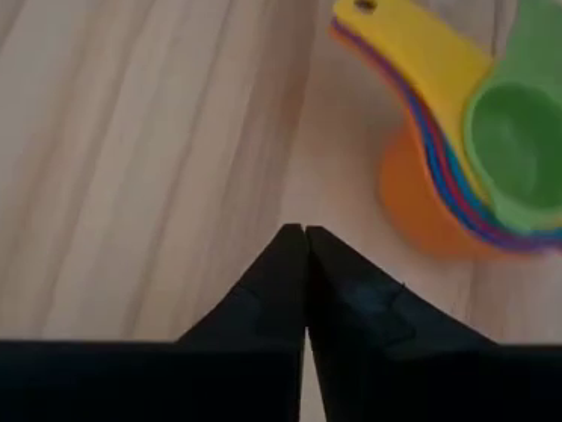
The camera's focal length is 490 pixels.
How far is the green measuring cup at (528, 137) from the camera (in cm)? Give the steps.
True size: about 8.5 cm
Endpoints: (509, 34), (545, 227)
Size in pixels = sqrt((545 - 509)^2 + (227 - 34)^2) = 196 px
Distance = focal length * true size / size in pixels = 490 * 8.5 / 196 = 21.2 cm
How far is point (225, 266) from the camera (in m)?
0.221
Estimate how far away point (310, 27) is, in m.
0.268
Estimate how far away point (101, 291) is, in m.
0.204
